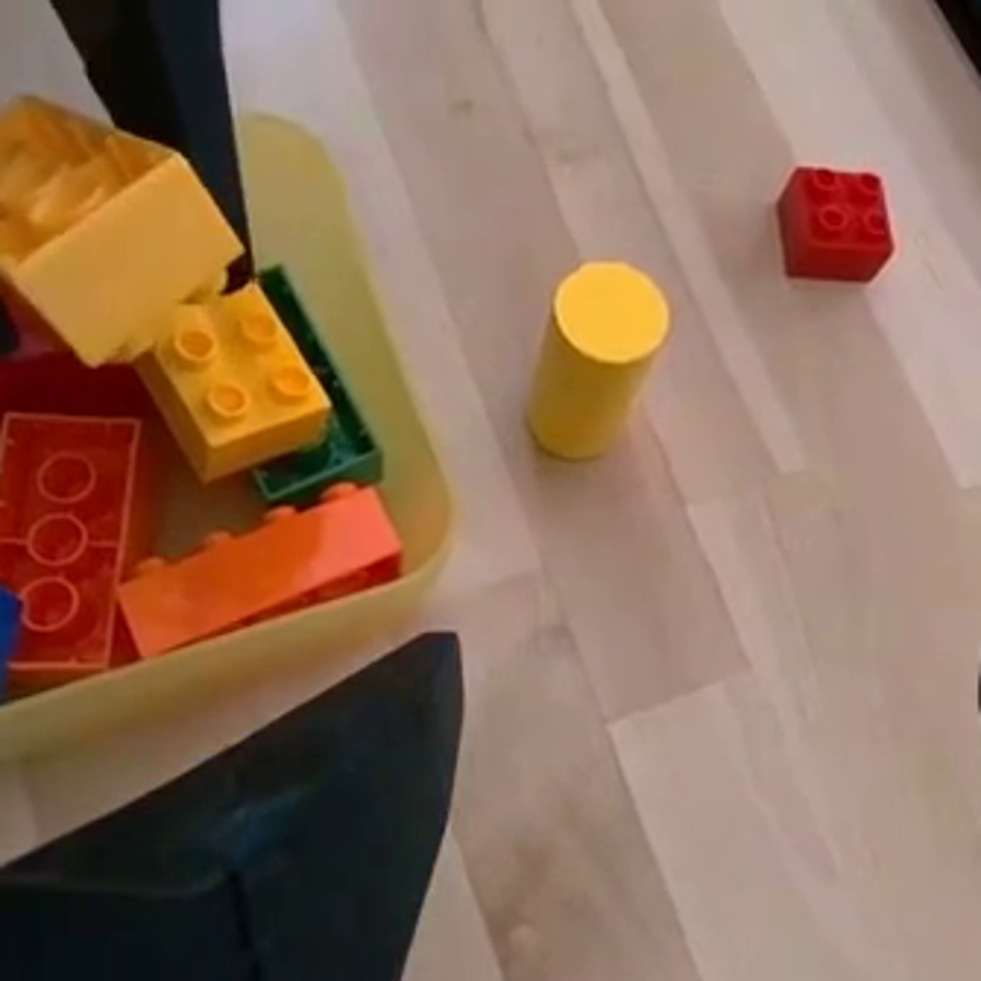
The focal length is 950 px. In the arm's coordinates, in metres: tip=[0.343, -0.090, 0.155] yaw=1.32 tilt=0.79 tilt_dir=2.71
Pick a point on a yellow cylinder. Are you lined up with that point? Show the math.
Yellow cylinder: at (595, 355)
Spot straight below the gripper: (554, 834)
Gap right in the picture ≈ -0.001 m
Gap up in the picture ≈ 0.106 m
Picture right, in the arm's axes = (cos(yaw), sin(yaw)) = (cos(1.32), sin(1.32)) = (0.248, 0.969)
Picture up, in the arm's axes = (-sin(yaw), cos(yaw)) = (-0.969, 0.248)
Move = gap right × picture right + gap up × picture up = -0.001 × (0.248, 0.969) + 0.106 × (-0.969, 0.248) = (-0.103, 0.025) m
Target = tip + move = (0.343, -0.090) + (-0.103, 0.025) = (0.240, -0.065) m
Length of the move = √((-0.103)² + 0.025²) = 0.106 m
Lined up (within 0.02 m)? 0.106 ≥ 0.02, so no
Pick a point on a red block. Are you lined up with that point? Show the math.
Red block: at (830, 218)
Spot straight below the gripper: (554, 834)
Gap right in the picture ≈ 0.082 m
Gap up in the picture ≈ 0.195 m
Picture right, in the arm's axes = (cos(yaw), sin(yaw)) = (cos(1.32), sin(1.32)) = (0.248, 0.969)
Picture up, in the arm's axes = (-sin(yaw), cos(yaw)) = (-0.969, 0.248)
Move = gap right × picture right + gap up × picture up = 0.082 × (0.248, 0.969) + 0.195 × (-0.969, 0.248) = (-0.169, 0.128) m
Target = tip + move = (0.343, -0.090) + (-0.169, 0.128) = (0.174, 0.038) m
Length of the move = √((-0.169)² + 0.128²) = 0.212 m
Lined up (within 0.02 m)? 0.212 ≥ 0.02, so no
